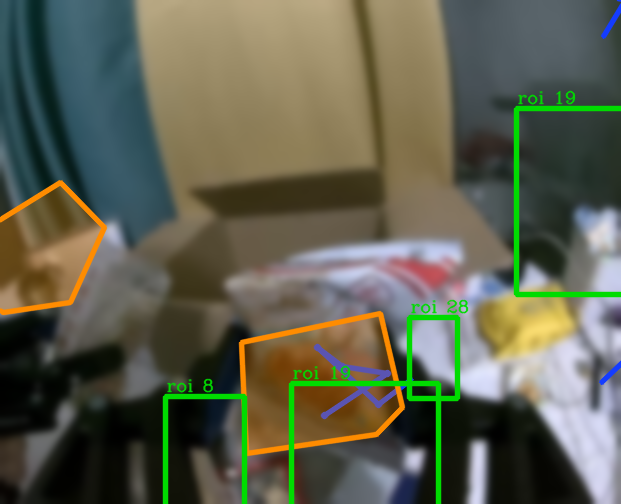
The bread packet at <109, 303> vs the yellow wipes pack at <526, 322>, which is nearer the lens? The bread packet.
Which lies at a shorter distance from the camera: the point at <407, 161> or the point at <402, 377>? The point at <402, 377>.
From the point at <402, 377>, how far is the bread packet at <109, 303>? 164 millimetres.
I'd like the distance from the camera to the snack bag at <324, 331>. 87 millimetres.
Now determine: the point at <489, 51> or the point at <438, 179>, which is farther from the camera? The point at <489, 51>.
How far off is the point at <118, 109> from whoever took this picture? 357 millimetres.
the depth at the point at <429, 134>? 314 millimetres.
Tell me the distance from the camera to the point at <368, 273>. 89 millimetres.
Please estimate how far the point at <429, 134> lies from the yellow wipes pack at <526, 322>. 249 millimetres.
